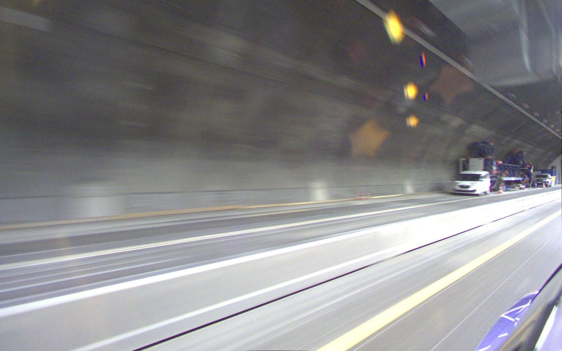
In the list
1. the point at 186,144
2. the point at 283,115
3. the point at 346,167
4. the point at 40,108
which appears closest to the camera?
the point at 40,108

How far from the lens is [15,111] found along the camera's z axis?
7.39 metres

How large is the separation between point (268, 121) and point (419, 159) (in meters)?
15.2

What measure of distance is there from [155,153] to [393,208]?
32.1ft

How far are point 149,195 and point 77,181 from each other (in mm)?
2060

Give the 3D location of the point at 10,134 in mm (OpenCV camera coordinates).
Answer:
(-6858, -934, 7478)

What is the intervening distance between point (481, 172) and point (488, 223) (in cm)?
1603

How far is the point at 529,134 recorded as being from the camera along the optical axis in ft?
117

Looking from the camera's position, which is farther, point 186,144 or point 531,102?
point 531,102

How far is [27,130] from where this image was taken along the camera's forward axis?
25.1 ft

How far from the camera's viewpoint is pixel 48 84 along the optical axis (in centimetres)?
758

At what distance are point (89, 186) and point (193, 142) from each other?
3511mm

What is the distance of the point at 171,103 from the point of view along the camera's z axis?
9.63 metres

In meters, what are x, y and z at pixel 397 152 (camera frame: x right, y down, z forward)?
(8.33, -1.32, 20.04)

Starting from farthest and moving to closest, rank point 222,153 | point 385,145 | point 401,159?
point 401,159 → point 385,145 → point 222,153

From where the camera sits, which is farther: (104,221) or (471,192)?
(471,192)

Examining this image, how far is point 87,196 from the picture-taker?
8572 millimetres

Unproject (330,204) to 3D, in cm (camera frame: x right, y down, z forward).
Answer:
(242, 144, 1325)

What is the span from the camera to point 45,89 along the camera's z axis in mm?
7595

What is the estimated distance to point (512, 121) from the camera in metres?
28.5

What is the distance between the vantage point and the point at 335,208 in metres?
12.3

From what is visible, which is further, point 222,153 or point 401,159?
point 401,159

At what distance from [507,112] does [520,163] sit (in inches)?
614
